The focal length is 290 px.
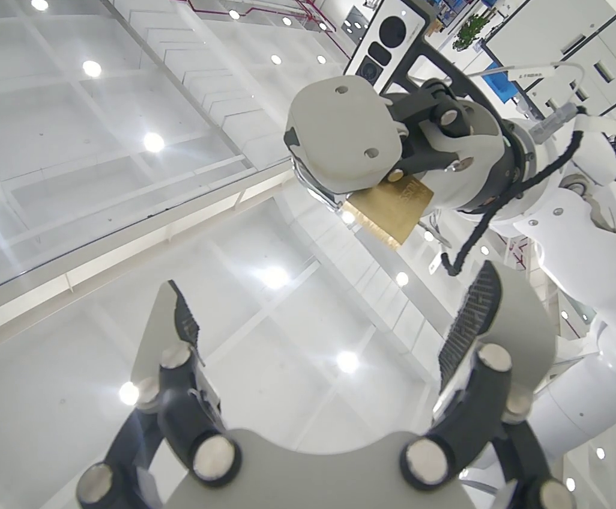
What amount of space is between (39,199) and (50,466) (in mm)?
2199

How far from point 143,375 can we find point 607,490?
573.3 centimetres

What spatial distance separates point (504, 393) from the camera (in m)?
0.07

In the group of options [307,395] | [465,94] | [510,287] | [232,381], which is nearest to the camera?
[510,287]

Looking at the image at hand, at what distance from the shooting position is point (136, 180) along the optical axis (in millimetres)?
3091

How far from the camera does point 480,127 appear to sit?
0.477 feet

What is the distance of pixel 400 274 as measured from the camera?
15.224 ft

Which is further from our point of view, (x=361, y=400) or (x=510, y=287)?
(x=361, y=400)

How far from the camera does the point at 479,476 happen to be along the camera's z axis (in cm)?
39.4

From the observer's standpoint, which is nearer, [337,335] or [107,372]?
[107,372]

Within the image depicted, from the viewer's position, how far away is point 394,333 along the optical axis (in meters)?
4.12

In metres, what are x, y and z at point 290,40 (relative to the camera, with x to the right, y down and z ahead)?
(-0.279, -3.930, 5.301)

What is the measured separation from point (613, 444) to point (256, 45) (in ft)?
26.15

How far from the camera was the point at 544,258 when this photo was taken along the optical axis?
23.5 cm

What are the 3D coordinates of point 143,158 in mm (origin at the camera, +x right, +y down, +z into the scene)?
(-1793, -1072, 3222)

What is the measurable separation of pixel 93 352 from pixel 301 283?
2.34 m

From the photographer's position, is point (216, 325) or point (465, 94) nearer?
point (465, 94)

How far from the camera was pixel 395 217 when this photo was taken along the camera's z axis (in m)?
0.12

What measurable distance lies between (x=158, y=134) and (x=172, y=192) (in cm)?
80.3

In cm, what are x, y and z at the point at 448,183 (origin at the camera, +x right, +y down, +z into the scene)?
(8.1, -4.0, 15.9)

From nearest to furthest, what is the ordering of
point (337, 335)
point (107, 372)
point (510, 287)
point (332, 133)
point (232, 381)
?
point (510, 287) → point (332, 133) → point (107, 372) → point (232, 381) → point (337, 335)

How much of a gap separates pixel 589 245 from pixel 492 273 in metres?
0.21

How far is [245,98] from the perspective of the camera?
411.1 centimetres
